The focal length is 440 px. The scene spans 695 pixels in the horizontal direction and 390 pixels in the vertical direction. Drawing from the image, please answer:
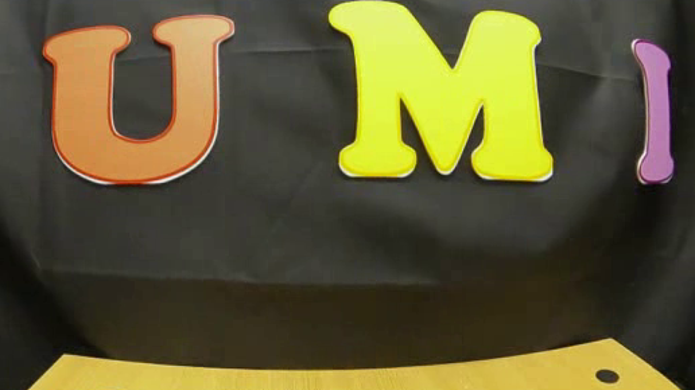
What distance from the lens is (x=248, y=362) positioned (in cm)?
60.9

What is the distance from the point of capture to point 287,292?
0.578 meters

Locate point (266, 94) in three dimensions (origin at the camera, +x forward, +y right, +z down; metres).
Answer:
(0.563, -0.102, -0.154)

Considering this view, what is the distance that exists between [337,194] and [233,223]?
0.481 ft

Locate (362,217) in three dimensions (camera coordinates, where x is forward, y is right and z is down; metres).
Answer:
(0.578, 0.021, 0.033)

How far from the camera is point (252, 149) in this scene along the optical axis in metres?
0.562

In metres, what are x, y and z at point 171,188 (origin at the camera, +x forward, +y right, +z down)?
(0.545, -0.235, -0.012)

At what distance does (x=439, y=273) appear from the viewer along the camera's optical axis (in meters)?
0.600

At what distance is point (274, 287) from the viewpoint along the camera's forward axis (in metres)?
0.572

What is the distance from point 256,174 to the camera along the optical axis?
563 millimetres

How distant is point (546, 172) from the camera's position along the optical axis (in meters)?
0.591

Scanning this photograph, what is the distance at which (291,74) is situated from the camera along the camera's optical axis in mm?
566

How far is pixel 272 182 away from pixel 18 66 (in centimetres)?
45.7

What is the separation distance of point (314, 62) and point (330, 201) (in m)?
0.214

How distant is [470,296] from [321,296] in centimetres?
23.0

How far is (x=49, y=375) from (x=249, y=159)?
485mm

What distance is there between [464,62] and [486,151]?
0.457ft

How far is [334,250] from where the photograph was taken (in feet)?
1.900
